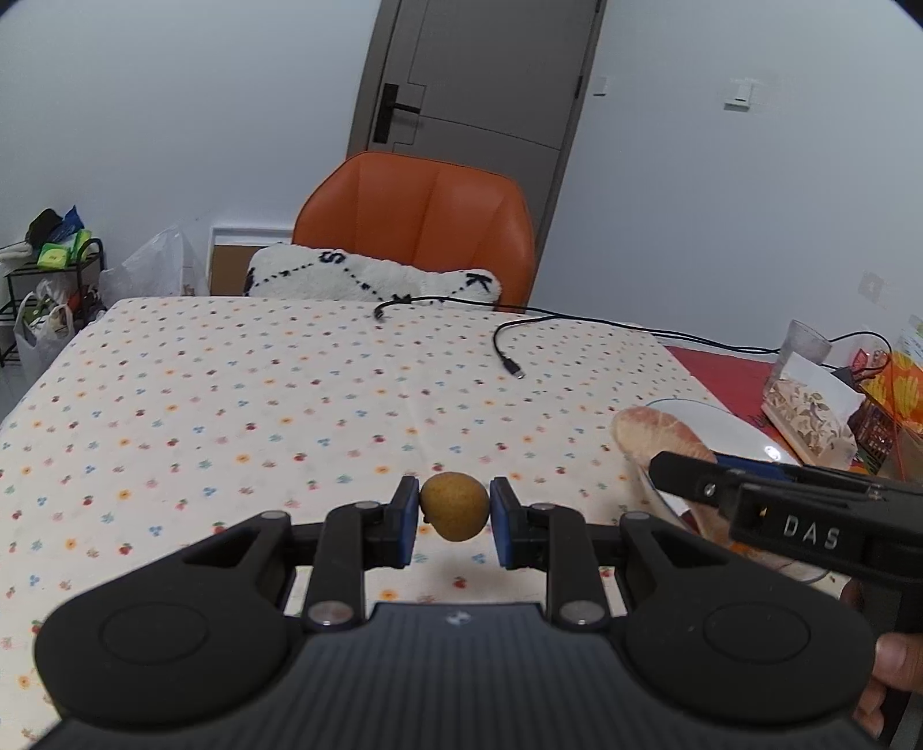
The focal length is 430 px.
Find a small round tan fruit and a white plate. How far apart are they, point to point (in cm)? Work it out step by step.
Small round tan fruit: at (453, 501), depth ≈ 14.4 cm
White plate: at (725, 433), depth ≈ 34.2 cm
Offset across the image ≈ 25.1 cm
Depth offset = 34.2 - 14.4 = 19.8 cm
Distance = √(offset across the image² + depth offset²) = √(25.1² + 19.8²) = 32.0 cm
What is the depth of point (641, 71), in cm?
111.2
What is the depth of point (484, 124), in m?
1.443
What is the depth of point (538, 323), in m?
0.538
